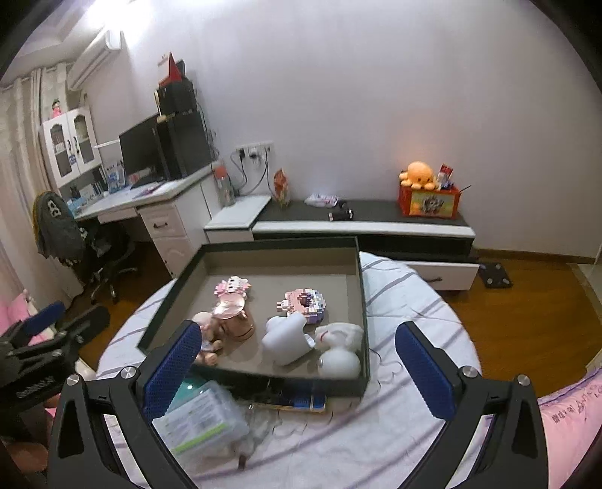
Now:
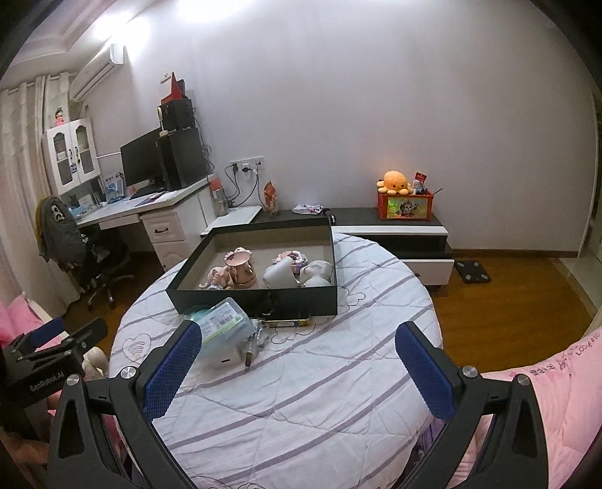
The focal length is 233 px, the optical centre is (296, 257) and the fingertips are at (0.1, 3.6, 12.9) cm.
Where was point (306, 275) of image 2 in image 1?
[325, 344]
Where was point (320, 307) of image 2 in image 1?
[341, 390]
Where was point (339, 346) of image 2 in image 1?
[362, 448]
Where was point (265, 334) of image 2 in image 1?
[265, 424]
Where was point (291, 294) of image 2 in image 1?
[301, 382]
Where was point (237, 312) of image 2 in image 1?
[223, 411]
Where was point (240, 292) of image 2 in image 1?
[230, 374]
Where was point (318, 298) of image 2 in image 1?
[340, 385]
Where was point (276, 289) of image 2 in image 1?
[280, 377]
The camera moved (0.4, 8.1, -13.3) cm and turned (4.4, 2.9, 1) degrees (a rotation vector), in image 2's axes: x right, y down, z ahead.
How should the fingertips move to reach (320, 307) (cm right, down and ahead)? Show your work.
Match in image 1: (341, 390)
Lens distortion: too large to triangulate
Estimated depth ≈ 32.9 cm
Right of the camera = (x - centre x) * depth / focal length = (320 - 296) * 32.9 / 233 = 3.4 cm
Down from the camera = (y - centre y) * depth / focal length = (307 - 257) * 32.9 / 233 = 7.1 cm
From the fingertips = (right, down, depth) - fingertips = (3.4, 7.1, 32.9) - (0.1, 3.6, 12.9) = (3.3, 3.5, 20.0) cm
If I closed now, would that point be between the fingertips? no
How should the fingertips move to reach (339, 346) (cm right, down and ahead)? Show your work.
Match in image 1: (362, 448)
Lens distortion: too large to triangulate
Estimated depth ≈ 28.5 cm
Right of the camera ≈ 5.5 cm
Down from the camera ≈ 11.6 cm
From the fingertips = (right, down, depth) - fingertips = (5.5, 11.6, 28.5) - (0.1, 3.6, 12.9) = (5.4, 8.0, 15.6) cm
If I closed now, would that point be between the fingertips? no
